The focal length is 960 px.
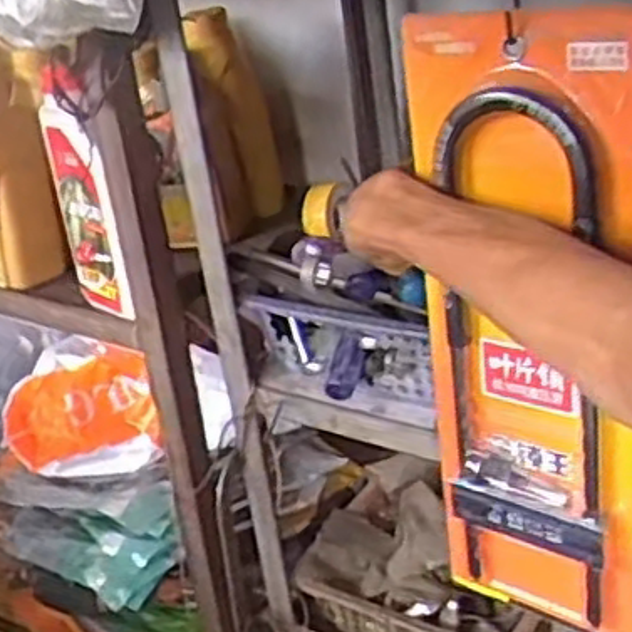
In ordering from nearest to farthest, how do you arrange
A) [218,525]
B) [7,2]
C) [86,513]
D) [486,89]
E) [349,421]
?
[486,89] < [7,2] < [349,421] < [218,525] < [86,513]

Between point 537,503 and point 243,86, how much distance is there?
60.9 cm

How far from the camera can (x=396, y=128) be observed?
1181mm

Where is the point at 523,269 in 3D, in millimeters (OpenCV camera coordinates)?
(104, -24, 488)

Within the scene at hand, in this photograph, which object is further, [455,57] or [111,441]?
[111,441]

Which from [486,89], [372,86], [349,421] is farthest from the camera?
[372,86]

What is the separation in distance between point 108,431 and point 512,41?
2.260 feet

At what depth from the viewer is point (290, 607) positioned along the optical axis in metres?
0.933

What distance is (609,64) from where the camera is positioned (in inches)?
20.57

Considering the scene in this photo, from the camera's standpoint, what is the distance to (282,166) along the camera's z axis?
125.3cm

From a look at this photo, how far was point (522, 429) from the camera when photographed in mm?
659

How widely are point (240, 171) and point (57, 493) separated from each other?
1.383 ft

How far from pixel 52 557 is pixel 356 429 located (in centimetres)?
46.2

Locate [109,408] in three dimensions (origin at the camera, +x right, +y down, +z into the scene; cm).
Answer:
(-23.2, 10.4, 107.2)

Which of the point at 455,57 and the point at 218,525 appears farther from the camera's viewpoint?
the point at 218,525

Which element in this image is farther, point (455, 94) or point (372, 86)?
point (372, 86)

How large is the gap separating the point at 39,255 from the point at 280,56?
0.427 metres

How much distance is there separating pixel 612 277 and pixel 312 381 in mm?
369

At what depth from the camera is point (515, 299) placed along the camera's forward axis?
0.492 meters

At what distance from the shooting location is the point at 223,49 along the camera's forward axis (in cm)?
101.5

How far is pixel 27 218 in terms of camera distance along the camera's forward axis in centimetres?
97.6

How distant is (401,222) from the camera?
0.569 meters

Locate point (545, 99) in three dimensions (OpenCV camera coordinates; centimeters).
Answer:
(13.0, -12.3, 54.8)
